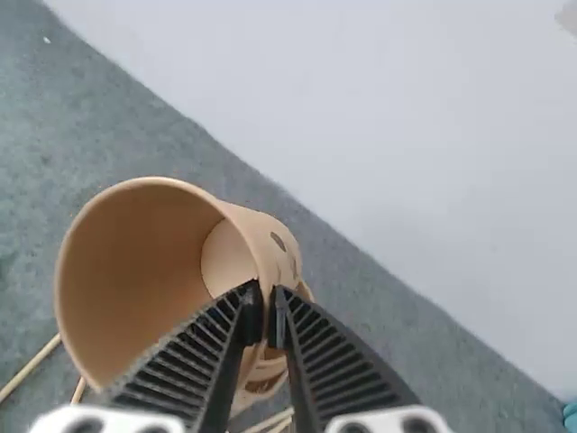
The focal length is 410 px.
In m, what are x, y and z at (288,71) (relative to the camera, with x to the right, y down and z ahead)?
(-0.011, -0.173, 0.486)

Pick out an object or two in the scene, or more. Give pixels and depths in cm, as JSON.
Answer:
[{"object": "pale wall", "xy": [406, 108], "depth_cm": 43.8}]

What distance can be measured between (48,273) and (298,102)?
32.8cm

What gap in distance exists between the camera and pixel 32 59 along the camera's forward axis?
0.519 m

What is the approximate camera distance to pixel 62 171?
0.448 metres

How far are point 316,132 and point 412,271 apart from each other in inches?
9.08

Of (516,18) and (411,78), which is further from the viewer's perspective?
(411,78)

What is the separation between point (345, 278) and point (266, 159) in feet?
0.666

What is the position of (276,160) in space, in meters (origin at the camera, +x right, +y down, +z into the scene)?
(-0.030, -0.081, 0.575)

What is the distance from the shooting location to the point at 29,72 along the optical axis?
506 mm

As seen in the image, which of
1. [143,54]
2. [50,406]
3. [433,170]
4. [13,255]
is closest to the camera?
[50,406]

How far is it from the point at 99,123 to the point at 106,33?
191mm

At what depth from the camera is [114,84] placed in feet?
1.801

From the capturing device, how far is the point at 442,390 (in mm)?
473

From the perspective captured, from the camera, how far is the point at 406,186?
49.1 centimetres

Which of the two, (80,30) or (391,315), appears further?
(80,30)

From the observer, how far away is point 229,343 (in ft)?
0.319

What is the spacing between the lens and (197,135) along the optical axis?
554mm
